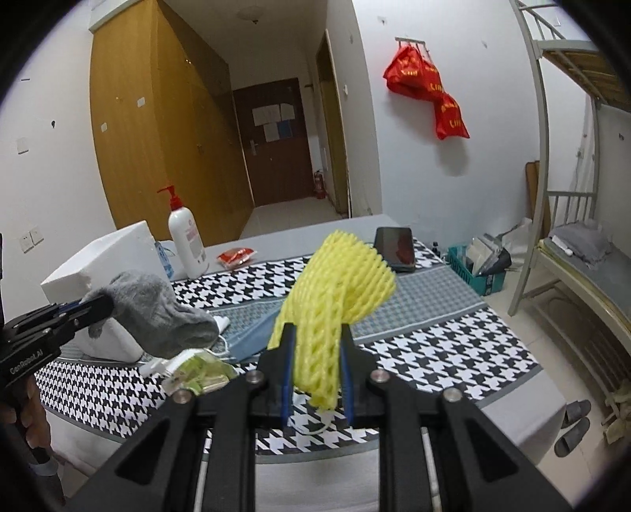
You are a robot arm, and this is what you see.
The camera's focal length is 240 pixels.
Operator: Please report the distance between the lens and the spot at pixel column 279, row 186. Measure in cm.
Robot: 378.5
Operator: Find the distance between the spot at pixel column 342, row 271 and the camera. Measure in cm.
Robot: 13.0
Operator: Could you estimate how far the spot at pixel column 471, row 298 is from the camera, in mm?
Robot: 293
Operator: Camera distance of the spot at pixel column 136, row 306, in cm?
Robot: 15.5
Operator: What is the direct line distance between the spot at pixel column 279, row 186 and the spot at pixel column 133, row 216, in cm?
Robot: 274.6
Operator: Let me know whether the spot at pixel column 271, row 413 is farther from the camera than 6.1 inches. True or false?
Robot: false
